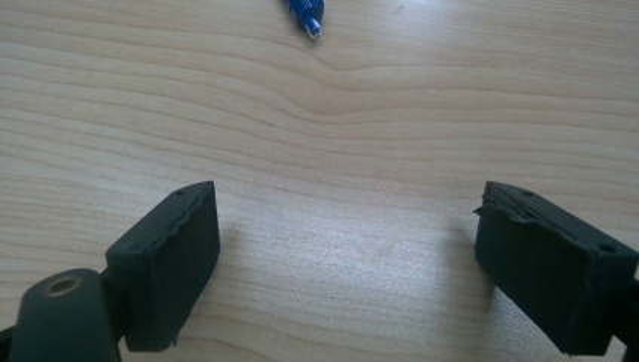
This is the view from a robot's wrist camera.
The depth of point (339, 308) is 9.7cm.
Point (61, 187) lies at a distance from point (186, 162) of about 4.3cm.
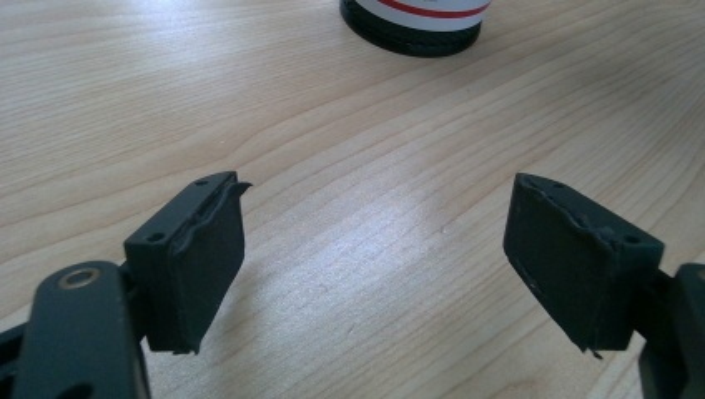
The depth of point (393, 243) is 13.1cm.
Point (474, 378) lies at a distance from point (499, 218) of about 6.1cm.
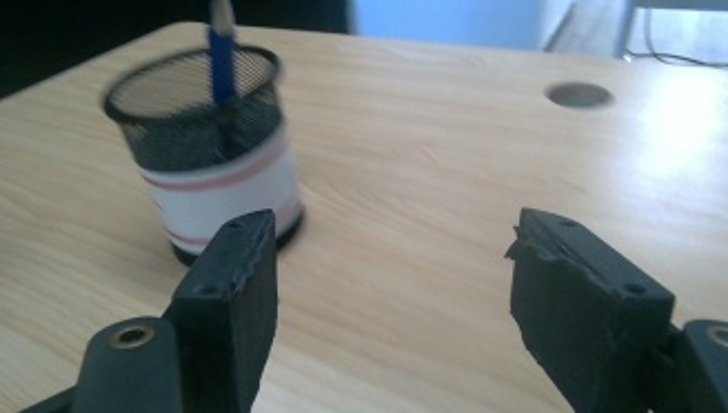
The depth of point (156, 138) is 22.0cm.
Point (267, 380) lies at a distance from point (431, 1) of about 183.5cm.
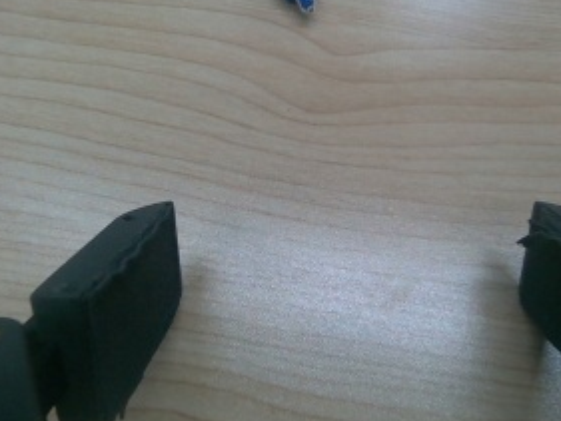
The depth of point (158, 240) is 8.2cm.
Point (48, 142) lies at a distance from point (158, 240) of about 7.0cm.
